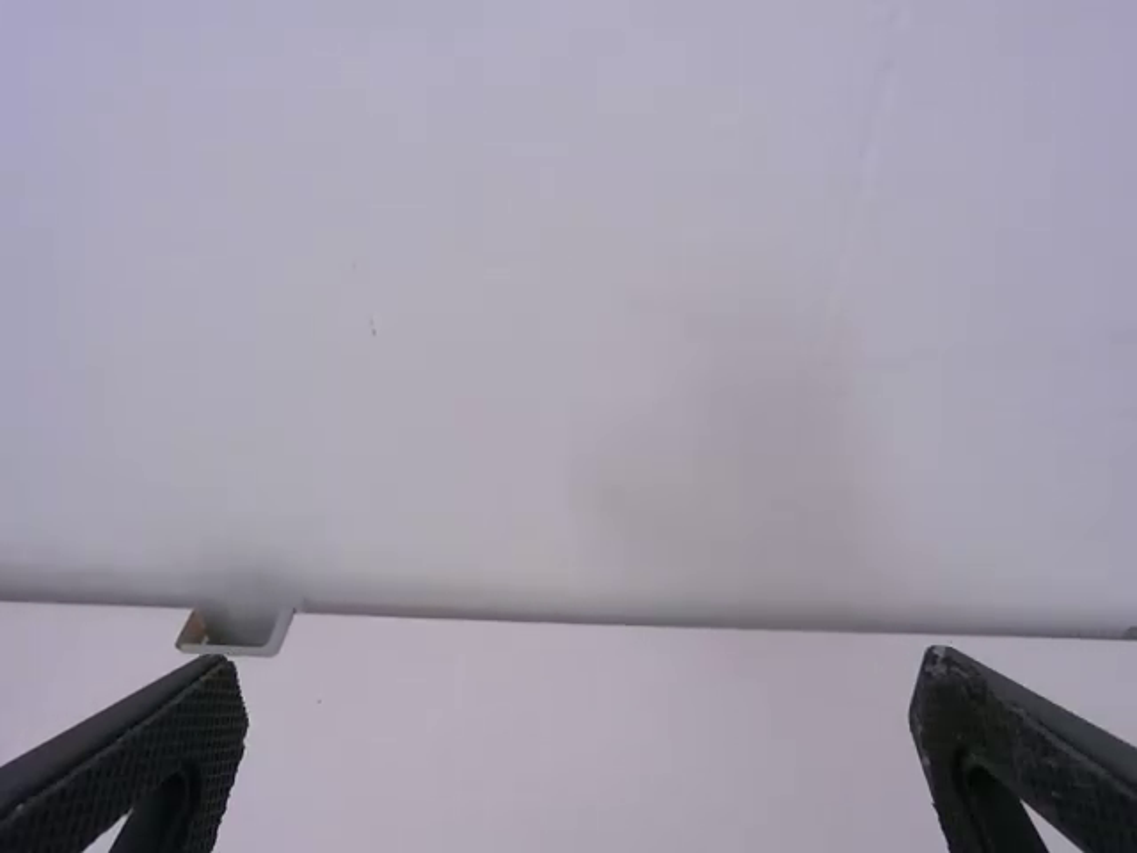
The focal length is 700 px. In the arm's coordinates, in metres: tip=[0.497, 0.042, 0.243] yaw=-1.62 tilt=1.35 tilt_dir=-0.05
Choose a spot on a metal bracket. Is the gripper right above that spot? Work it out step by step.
Metal bracket: at (235, 635)
Going straight down, the gripper lands: below the picture
Error right in the picture ≈ -0.230 m
Error up in the picture ≈ 0.228 m
Picture right, in the arm's axes = (cos(yaw), sin(yaw)) = (cos(-1.62), sin(-1.62)) = (-0.049, -0.999)
Picture up, in the arm's axes = (-sin(yaw), cos(yaw)) = (0.999, -0.049)
Move = error right · picture right + error up · picture up = -0.230 · (-0.049, -0.999) + 0.228 · (0.999, -0.049) = (0.239, 0.219) m
New position = tip + move = (0.497, 0.042) + (0.239, 0.219) = (0.736, 0.261) m
Distance to move = √(0.239² + 0.219²) = 0.324 m
Lined up (within 0.02 m)? 0.324 ≥ 0.02, so no
